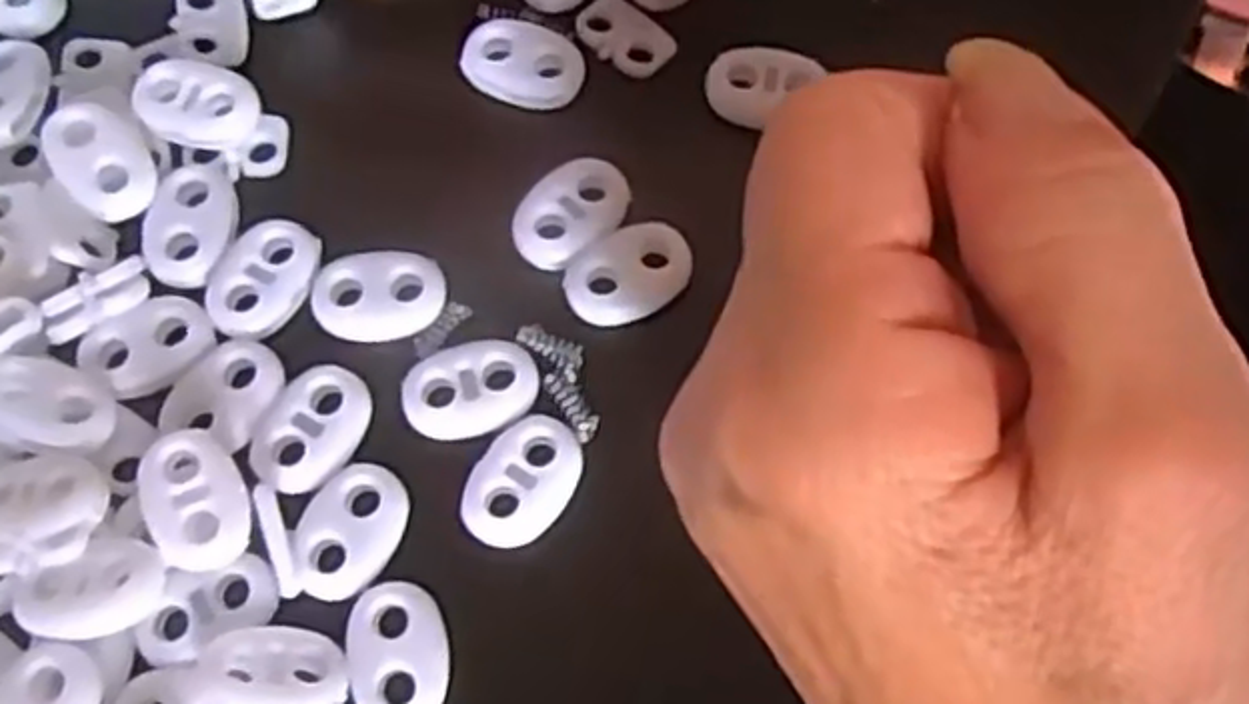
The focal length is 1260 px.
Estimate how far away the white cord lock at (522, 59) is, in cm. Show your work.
Opposite edges: (458, 66), (585, 66)
Actual size ≈ 2.3 cm
Size in pixels = 585 - 458 = 127 px
Distance = focal length * actual size / size in pixels = 1260 * 2.3 / 127 = 22.8 cm
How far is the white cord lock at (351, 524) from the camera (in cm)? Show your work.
Opposite edges: (386, 468), (310, 595)
Actual size ≈ 2.4 cm
Size in pixels = sqrt((386 - 310)^2 + (595 - 468)^2) = 148 px
Distance = focal length * actual size / size in pixels = 1260 * 2.4 / 148 = 20.4 cm
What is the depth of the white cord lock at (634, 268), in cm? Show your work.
Opposite edges: (569, 306), (687, 243)
Actual size ≈ 2.3 cm
Size in pixels = sqrt((687 - 569)^2 + (306 - 243)^2) = 134 px
Distance = focal length * actual size / size in pixels = 1260 * 2.3 / 134 = 21.6 cm
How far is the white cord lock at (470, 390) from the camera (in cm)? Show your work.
Opposite edges: (401, 408), (538, 371)
Actual size ≈ 2.4 cm
Size in pixels = sqrt((538 - 401)^2 + (408 - 371)^2) = 142 px
Distance = focal length * actual size / size in pixels = 1260 * 2.4 / 142 = 21.3 cm
